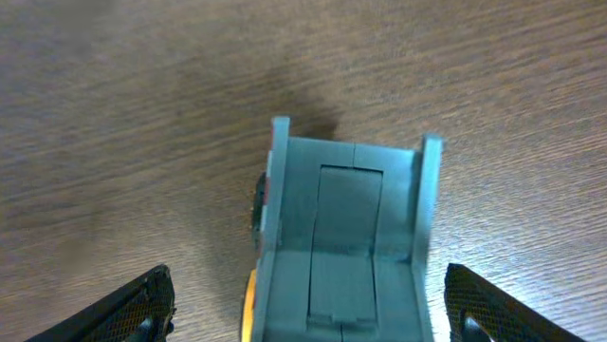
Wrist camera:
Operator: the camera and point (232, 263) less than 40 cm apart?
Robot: yes
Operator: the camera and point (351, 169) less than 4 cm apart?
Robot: no
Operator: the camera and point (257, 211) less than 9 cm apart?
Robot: no
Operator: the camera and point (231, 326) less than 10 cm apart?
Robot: no
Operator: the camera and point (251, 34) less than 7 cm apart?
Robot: no
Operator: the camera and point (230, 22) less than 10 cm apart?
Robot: no
